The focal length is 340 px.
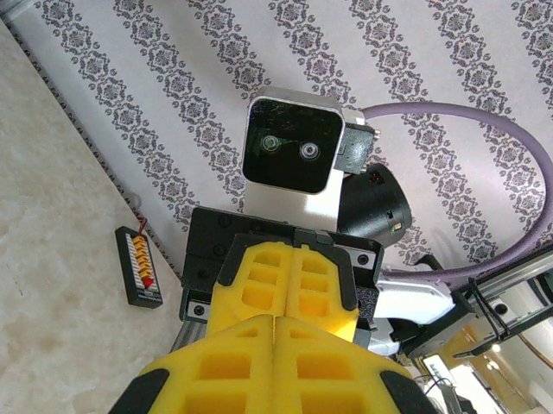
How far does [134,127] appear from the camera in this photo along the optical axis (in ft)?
2.378

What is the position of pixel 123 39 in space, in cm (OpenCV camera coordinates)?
(-30.1, -34.8, 68.6)

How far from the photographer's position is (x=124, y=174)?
29.39 inches

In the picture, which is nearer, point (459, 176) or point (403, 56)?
point (403, 56)

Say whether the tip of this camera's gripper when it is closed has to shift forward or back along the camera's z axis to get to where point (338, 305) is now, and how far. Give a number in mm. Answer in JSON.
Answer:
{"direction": "forward", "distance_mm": 26}

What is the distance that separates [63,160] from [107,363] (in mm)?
340

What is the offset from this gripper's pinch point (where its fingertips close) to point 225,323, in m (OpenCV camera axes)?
(-0.015, 0.003, 0.017)

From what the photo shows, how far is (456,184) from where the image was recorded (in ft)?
2.437

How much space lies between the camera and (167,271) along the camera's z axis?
0.696 m

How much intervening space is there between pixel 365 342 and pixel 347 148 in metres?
0.105

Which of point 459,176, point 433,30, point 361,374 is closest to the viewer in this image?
point 361,374

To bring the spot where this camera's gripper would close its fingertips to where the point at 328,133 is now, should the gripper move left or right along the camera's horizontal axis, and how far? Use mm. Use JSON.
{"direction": "right", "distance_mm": 26}

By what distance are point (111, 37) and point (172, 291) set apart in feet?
1.738

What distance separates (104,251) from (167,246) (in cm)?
24.0

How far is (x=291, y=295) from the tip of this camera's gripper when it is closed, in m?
0.028

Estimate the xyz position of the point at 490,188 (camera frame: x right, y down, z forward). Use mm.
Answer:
(485, -47, 744)

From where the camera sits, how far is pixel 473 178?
740 mm

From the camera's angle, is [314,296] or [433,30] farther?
[433,30]

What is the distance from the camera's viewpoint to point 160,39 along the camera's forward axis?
685 mm

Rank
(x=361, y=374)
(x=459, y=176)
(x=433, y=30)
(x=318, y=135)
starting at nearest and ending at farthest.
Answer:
(x=361, y=374), (x=318, y=135), (x=433, y=30), (x=459, y=176)

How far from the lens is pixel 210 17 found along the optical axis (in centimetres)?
67.3

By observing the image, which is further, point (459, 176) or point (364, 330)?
point (459, 176)

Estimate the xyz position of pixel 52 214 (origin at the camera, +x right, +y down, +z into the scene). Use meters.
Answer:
(-0.312, 0.006, 0.481)

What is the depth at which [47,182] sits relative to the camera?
506 mm

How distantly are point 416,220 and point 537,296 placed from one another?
1.041ft

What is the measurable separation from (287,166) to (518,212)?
806 millimetres

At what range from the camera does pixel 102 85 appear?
27.82 inches
